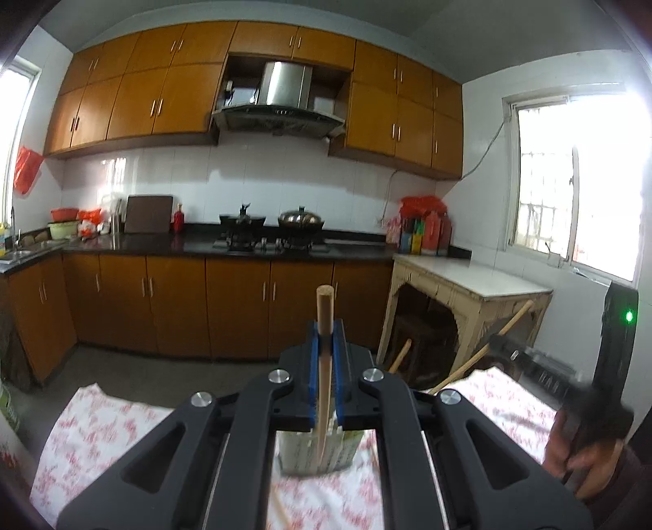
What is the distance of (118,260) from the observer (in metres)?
1.11

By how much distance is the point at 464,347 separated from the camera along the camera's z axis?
924 mm

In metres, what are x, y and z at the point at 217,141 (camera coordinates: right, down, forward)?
(-0.817, -0.940, 1.600)

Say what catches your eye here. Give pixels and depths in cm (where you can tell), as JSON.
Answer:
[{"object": "floral cloth", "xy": [98, 432]}, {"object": "utensil basket", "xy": [302, 455], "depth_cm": 29.1}]

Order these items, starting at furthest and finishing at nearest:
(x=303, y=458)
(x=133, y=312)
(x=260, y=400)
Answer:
(x=133, y=312) → (x=303, y=458) → (x=260, y=400)

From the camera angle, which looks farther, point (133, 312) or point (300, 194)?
point (300, 194)

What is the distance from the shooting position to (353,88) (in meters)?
1.44

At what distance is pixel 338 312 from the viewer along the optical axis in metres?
1.60

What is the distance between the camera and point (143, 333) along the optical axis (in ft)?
4.15

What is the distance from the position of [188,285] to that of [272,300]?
0.52m

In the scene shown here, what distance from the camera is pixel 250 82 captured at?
5.075 feet

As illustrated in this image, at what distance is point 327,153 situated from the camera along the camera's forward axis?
188.3 cm

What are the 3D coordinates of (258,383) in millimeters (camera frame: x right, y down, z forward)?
(-22, 38, 72)

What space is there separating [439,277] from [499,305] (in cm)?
33.6

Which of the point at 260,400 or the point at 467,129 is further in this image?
the point at 467,129

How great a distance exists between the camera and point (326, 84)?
1.66 m

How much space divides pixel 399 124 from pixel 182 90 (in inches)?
61.46

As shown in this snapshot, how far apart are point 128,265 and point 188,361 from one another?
0.74 m
